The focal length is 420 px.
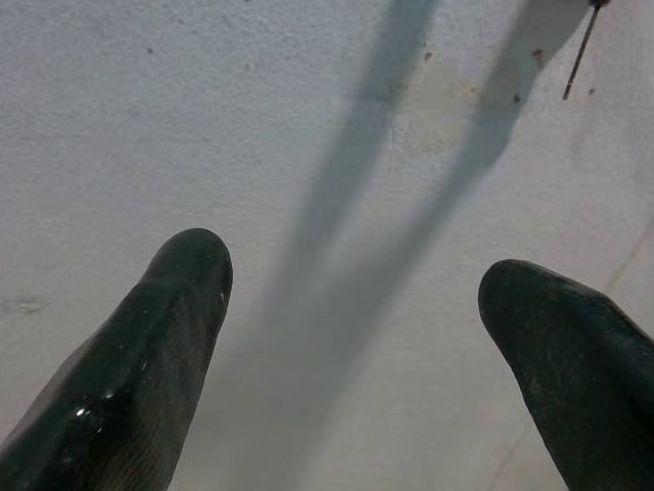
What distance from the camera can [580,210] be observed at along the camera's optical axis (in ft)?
1.00

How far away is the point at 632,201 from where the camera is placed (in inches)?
12.34

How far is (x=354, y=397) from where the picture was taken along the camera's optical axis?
36.5 centimetres

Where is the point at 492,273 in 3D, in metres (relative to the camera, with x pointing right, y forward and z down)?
(0.039, 0.101, 0.008)

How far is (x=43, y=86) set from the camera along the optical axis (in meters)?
0.18

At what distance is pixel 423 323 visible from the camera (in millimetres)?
335

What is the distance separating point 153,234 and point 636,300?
424mm

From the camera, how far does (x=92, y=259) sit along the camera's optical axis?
0.763ft

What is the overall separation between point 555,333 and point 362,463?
0.41 m

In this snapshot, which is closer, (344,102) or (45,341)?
(344,102)

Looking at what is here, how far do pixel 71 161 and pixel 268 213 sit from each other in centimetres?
10.3

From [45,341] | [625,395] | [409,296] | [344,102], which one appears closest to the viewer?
[625,395]

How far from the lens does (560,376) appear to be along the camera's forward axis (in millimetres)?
75

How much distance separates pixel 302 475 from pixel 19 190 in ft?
1.17

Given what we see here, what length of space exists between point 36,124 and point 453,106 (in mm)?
212

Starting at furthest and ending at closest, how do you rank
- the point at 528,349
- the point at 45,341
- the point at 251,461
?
the point at 251,461 > the point at 45,341 > the point at 528,349

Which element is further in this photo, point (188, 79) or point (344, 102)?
point (344, 102)

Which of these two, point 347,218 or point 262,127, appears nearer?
point 262,127

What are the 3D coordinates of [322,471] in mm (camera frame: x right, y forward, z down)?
(-8, 417, 233)

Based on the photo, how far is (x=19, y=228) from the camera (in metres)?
0.21

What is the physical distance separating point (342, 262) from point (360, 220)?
0.03m

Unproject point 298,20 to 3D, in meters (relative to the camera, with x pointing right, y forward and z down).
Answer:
(-0.015, 0.194, -0.104)

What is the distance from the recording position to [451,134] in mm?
246
